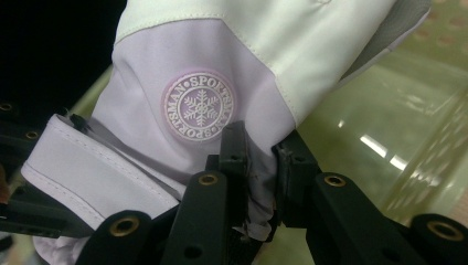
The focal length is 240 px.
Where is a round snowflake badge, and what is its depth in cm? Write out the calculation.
Location: (200, 107)
Opposite edges: (163, 106), (235, 106)
Size in the image = 235 − 163 = 72 px
Actual size ≈ 2.7 cm
Depth = focal length × actual size / size in the image = 240 × 2.7 / 72 = 9.0 cm
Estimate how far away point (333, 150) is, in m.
0.18
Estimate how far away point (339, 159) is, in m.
0.18
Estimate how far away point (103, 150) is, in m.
0.09
